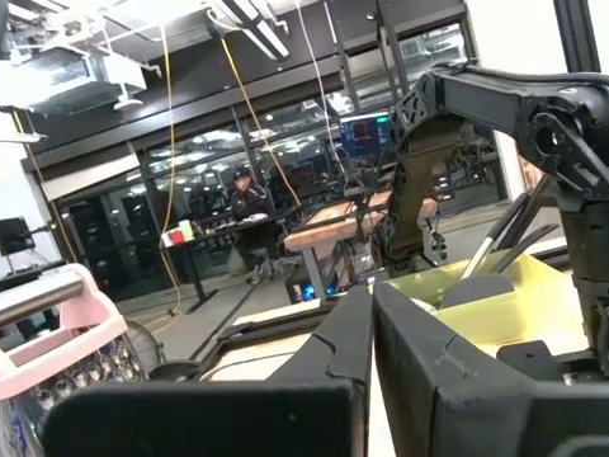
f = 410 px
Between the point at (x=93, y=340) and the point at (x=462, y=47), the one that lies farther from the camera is the point at (x=462, y=47).
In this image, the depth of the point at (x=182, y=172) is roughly 4.5m.
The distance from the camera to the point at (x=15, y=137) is 4.4m.
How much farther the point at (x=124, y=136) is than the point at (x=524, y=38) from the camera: 1.0m.
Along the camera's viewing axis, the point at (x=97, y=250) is 4.7m out.
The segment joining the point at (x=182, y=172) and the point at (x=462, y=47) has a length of 3.1m.
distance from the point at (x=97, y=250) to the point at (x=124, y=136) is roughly 1.3m
